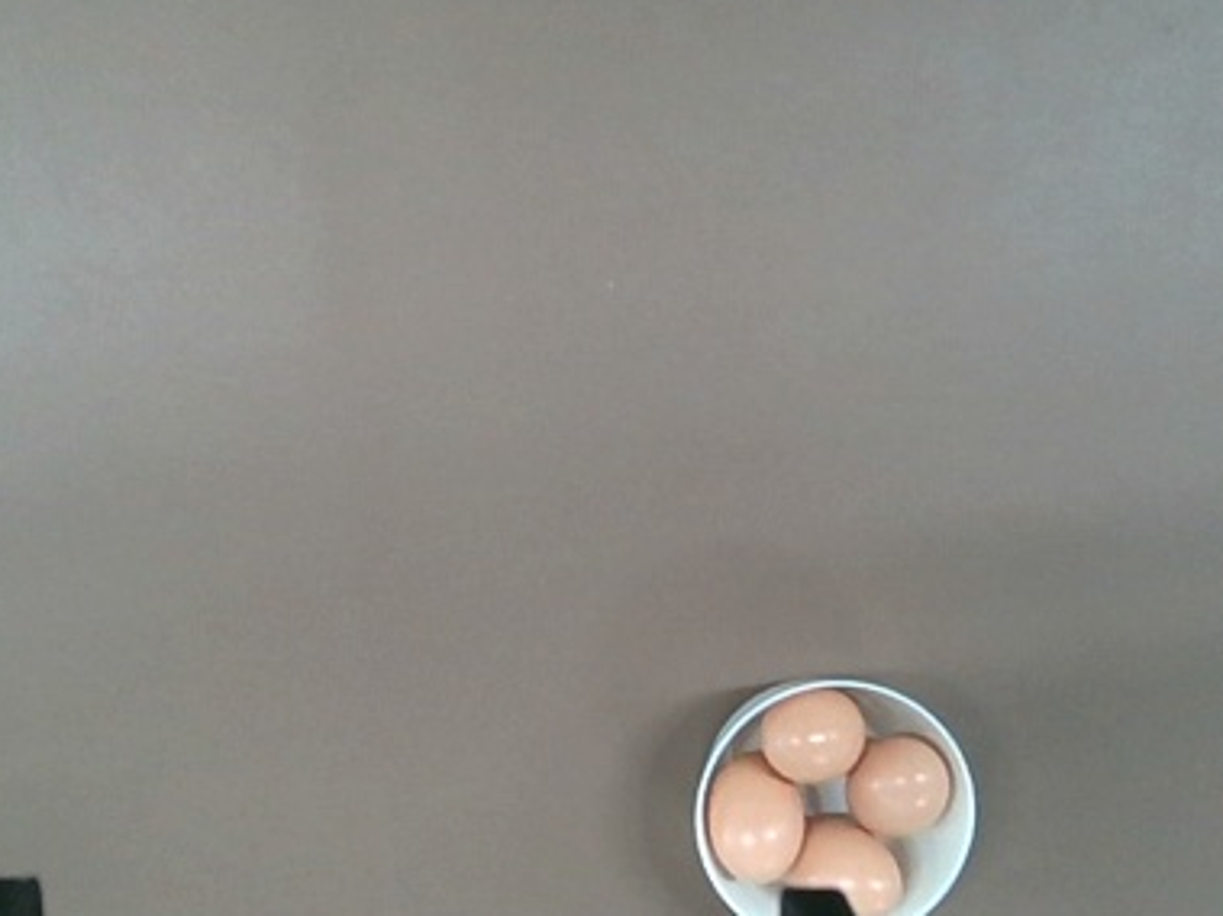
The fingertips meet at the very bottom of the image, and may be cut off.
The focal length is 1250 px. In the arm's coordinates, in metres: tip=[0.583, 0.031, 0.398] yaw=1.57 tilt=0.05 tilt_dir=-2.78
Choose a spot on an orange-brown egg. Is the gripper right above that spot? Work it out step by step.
Orange-brown egg: at (750, 807)
Where the gripper would land: (487, 531)
Error right in the picture ≈ 0.109 m
Error up in the picture ≈ -0.113 m
Picture right, in the arm's axes = (cos(yaw), sin(yaw)) = (cos(1.57), sin(1.57)) = (0.001, 1.000)
Picture up, in the arm's axes = (-sin(yaw), cos(yaw)) = (-1.000, 0.001)
Move = error right × picture right + error up × picture up = 0.109 × (0.001, 1.000) + (-0.113) × (-1.000, 0.001) = (0.113, 0.109) m
Target = tip + move = (0.583, 0.031) + (0.113, 0.109) = (0.696, 0.140) m
Length of the move = √(0.113² + 0.109²) = 0.157 m
Lined up (within 0.02 m)? 0.157 ≥ 0.02, so no
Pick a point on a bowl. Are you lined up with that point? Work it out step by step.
Bowl: at (930, 859)
Where the gripper would land: (487, 531)
Error right in the picture ≈ 0.189 m
Error up in the picture ≈ -0.141 m
Picture right, in the arm's axes = (cos(yaw), sin(yaw)) = (cos(1.57), sin(1.57)) = (0.001, 1.000)
Picture up, in the arm's axes = (-sin(yaw), cos(yaw)) = (-1.000, 0.001)
Move = error right × picture right + error up × picture up = 0.189 × (0.001, 1.000) + (-0.141) × (-1.000, 0.001) = (0.141, 0.189) m
Target = tip + move = (0.583, 0.031) + (0.141, 0.189) = (0.724, 0.220) m
Length of the move = √(0.141² + 0.189²) = 0.236 m
Lined up (within 0.02 m)? 0.236 ≥ 0.02, so no
